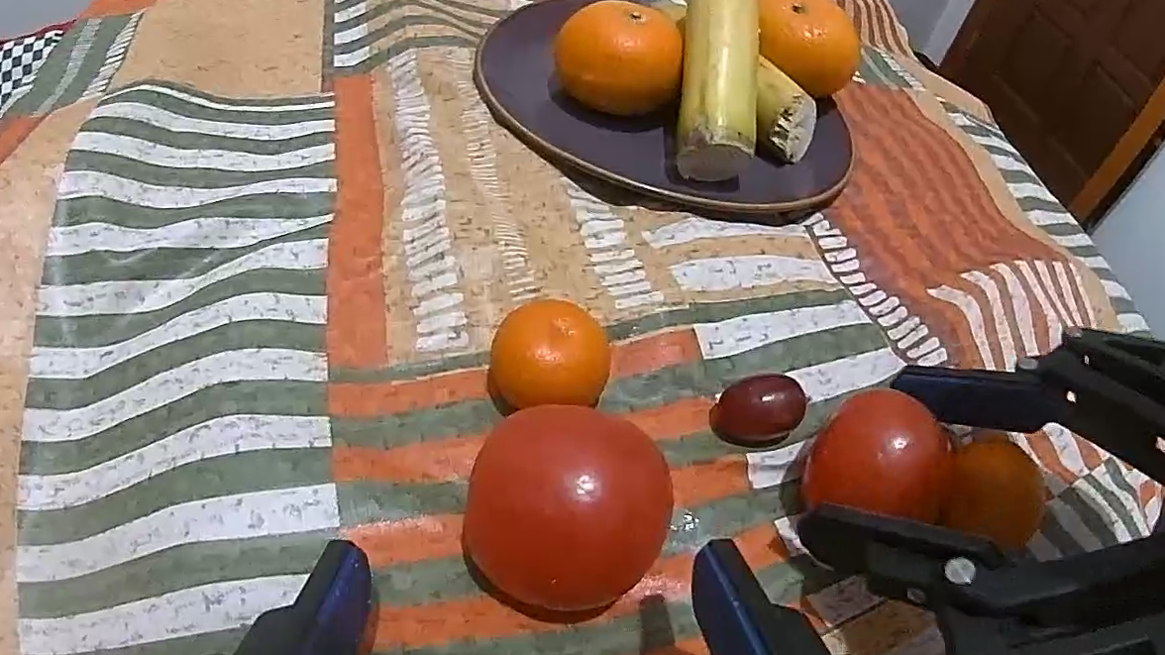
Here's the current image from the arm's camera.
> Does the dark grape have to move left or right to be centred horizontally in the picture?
Left
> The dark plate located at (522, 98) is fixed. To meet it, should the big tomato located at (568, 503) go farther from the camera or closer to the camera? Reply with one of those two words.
Farther
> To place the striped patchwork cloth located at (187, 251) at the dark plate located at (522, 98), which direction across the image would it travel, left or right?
Right
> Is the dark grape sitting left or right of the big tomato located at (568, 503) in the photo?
Right
